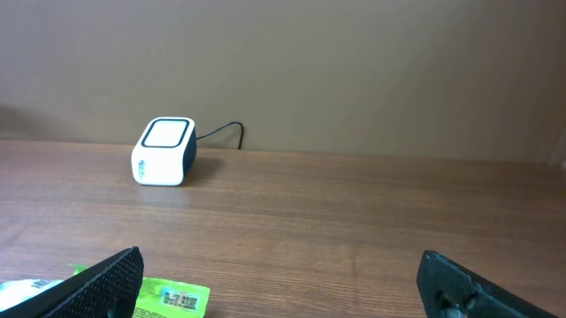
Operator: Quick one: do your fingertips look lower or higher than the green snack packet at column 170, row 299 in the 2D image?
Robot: higher
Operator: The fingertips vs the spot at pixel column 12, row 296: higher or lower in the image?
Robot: higher
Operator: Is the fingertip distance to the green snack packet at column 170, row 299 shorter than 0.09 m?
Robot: no
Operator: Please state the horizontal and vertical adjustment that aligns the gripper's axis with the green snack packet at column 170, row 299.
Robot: 0.104 m to the left, 0.160 m down
